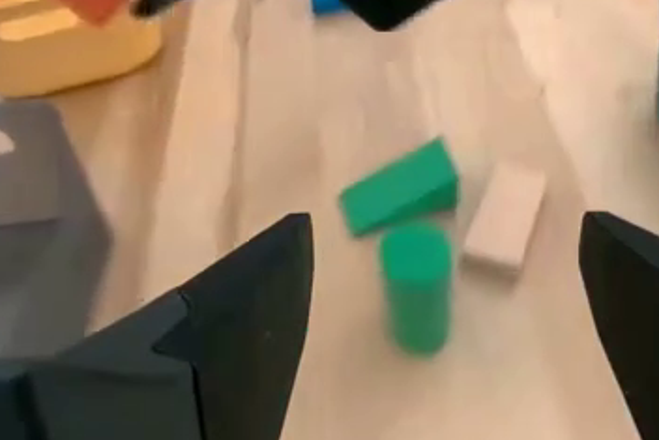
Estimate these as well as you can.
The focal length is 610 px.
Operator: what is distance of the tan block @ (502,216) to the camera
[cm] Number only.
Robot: 29.9
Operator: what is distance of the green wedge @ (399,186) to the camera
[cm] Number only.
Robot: 31.5
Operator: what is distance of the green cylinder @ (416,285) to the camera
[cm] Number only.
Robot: 22.8
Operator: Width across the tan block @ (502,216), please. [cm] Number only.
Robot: 2.8
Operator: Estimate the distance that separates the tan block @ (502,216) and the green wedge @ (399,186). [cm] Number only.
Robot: 5.5
